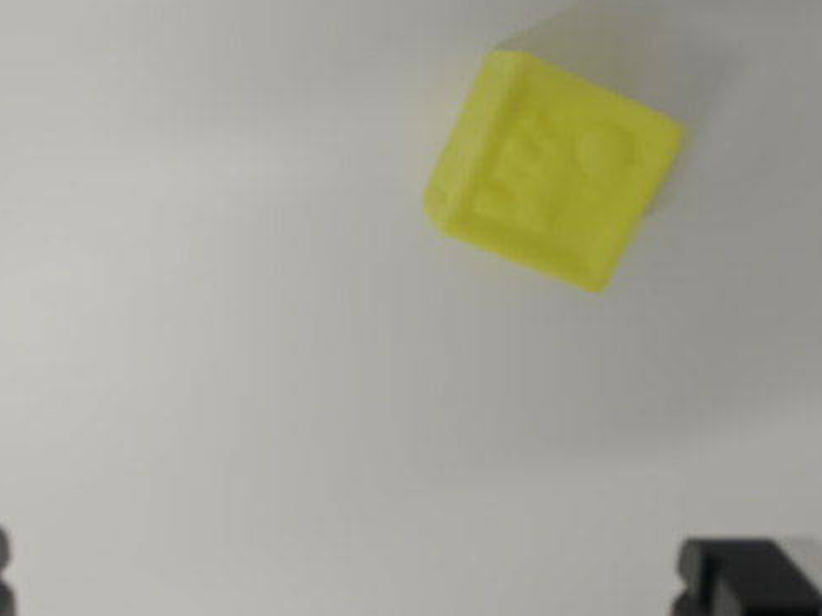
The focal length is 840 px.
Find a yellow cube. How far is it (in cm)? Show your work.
Pixel: (555, 162)
Endpoints: (455, 129), (642, 213)
Size in the image = sqrt((642 - 455)^2 + (213 - 129)^2) = 205 px
Actual size: about 6.3 cm
Distance = focal length * actual size / size in the image = 840 * 6.3 / 205 = 25.8 cm
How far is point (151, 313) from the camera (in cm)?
30.8
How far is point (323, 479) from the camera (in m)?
0.330
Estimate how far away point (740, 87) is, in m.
0.285
